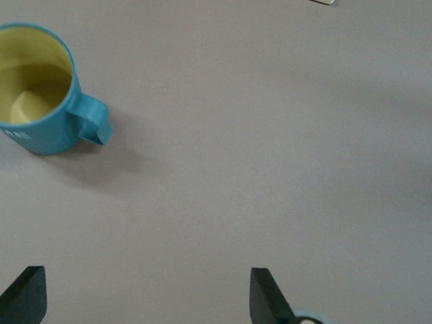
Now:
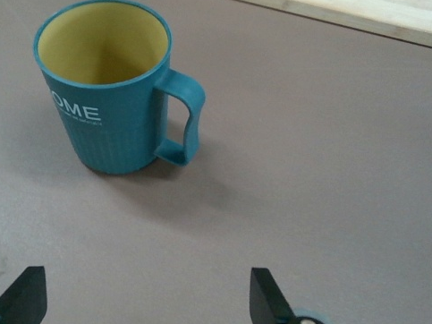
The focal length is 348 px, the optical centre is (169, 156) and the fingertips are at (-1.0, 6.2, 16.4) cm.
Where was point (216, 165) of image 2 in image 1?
[130, 135]
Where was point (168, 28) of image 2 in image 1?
[68, 48]
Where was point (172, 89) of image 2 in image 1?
[80, 111]
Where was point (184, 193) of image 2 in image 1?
[105, 164]
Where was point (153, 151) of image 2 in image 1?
[77, 135]
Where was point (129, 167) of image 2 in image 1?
[59, 150]
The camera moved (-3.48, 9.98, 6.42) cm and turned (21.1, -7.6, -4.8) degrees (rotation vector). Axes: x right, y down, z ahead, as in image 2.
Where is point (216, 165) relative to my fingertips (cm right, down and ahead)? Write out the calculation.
In image 1: (130, 135)
Lens distortion: small
Corrected for the turn = (130, 135) rotated by (-21.1, 7.6, 4.8) degrees = (172, 265)
Shift in y = 265 − 165 = 100 px
Pixels from centre = 265 − 156 = 109 px
Depth = (focal length × move down − pixels from centre × move ahead) / shift = (348 × 9.98 − 109 × 6.42) / 100 = (3473.04 − 699.78) / 100 = 2773.26 / 100 = 27.7 cm
Right of the camera = (x − centre x) × depth / focal length = (216 − 169) × 27.7 / 348 = 3.7 cm
Down from the camera = (y − centre y) × depth / focal length = (165 − 156) × 27.7 / 348 = 0.7 cm
From the fingertips = (right, down, depth) − fingertips = (3.7, 0.7, 27.7) − (-1.0, 6.2, 16.4) = (4.7, -5.5, 11.3) cm
Between the fingers? no
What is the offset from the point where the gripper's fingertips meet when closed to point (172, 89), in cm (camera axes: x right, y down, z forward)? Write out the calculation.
In image 1: (80, 111)
Lens distortion: small
Corrected for the turn = (80, 111) rotated by (-21.1, 7.6, 4.8) degrees = (126, 235)
Shift in y = 235 − 89 = 146 px
Pixels from centre = 235 − 156 = 79 px
Depth = (focal length × move down − pixels from centre × move ahead) / shift = (348 × 9.98 − 79 × 6.42) / 146 = (3473.04 − 507.18) / 146 = 2965.86 / 146 = 20.3 cm
Right of the camera = (x − centre x) × depth / focal length = (172 − 169) × 20.3 / 348 = 0.2 cm
Down from the camera = (y − centre y) × depth / focal length = (89 − 156) × 20.3 / 348 = -3.9 cm
From the fingertips = (right, down, depth) − fingertips = (0.2, -3.9, 20.3) − (-1.0, 6.2, 16.4) = (1.2, -10.1, 3.9) cm
Between the fingers? no
